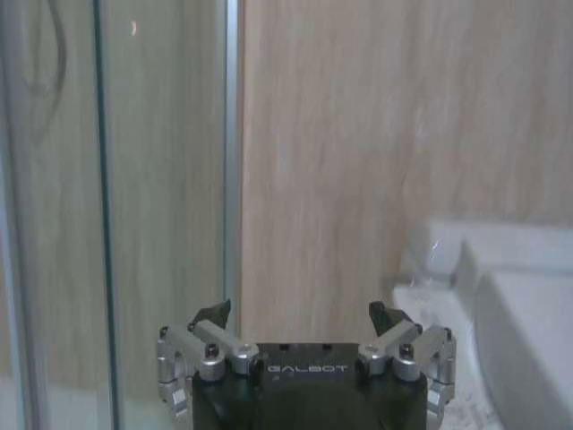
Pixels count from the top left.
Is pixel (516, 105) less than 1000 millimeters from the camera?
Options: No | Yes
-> Yes
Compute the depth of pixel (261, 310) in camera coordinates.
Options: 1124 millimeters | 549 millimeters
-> 549 millimeters
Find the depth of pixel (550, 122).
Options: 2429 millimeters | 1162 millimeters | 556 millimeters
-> 556 millimeters
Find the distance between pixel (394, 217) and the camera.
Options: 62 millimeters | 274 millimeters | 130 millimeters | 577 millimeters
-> 577 millimeters
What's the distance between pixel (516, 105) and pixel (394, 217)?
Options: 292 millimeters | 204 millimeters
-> 292 millimeters
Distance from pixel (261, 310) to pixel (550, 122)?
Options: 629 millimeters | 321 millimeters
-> 629 millimeters
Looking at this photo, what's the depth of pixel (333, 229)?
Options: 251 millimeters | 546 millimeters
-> 546 millimeters
